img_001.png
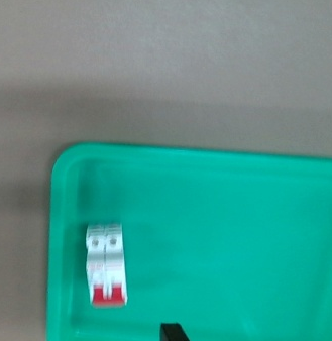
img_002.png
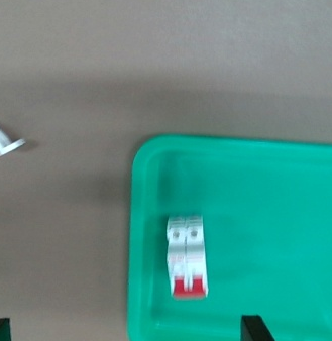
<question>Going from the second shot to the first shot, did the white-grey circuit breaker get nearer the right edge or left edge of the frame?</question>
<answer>left edge</answer>
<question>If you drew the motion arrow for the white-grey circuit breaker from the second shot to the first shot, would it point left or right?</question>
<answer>left</answer>
